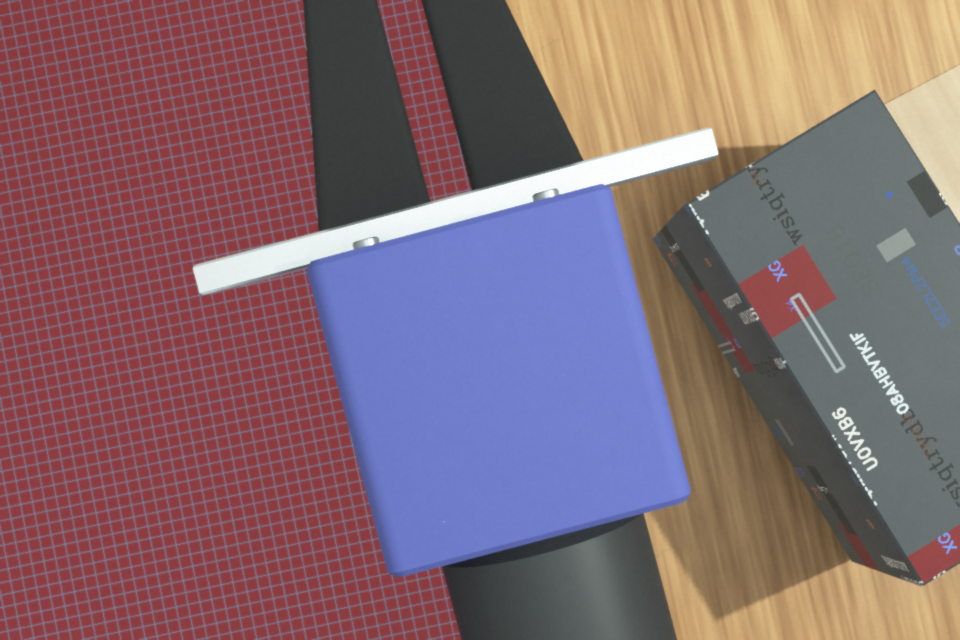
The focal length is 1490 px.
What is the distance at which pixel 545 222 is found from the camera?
26.5cm

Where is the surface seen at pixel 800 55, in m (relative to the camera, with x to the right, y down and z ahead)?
(0.112, -0.092, 0.520)

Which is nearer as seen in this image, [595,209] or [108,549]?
[595,209]

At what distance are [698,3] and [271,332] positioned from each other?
37.89 inches

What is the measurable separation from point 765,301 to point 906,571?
0.291 ft

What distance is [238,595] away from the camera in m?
1.416

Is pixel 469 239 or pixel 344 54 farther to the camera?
pixel 344 54

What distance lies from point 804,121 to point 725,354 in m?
0.087

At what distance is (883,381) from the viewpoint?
42.8cm

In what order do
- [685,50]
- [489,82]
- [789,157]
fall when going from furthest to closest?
[685,50] → [789,157] → [489,82]

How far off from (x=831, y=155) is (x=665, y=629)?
0.643 ft

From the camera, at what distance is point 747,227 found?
0.431 meters

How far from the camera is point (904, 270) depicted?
430mm

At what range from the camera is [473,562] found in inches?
10.91

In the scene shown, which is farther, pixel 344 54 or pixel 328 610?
pixel 328 610

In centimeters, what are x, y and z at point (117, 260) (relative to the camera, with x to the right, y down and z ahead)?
(-35.1, -5.8, 143.9)

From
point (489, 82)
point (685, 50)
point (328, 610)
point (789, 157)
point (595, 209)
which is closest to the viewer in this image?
point (595, 209)

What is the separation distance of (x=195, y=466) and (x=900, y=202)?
108.3cm

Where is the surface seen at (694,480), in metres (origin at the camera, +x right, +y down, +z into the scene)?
(0.073, 0.055, 0.509)

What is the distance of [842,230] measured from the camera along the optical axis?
1.415 feet

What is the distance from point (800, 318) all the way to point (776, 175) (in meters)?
0.042

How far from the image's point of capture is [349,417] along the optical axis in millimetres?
268

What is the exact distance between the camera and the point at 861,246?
16.97 inches
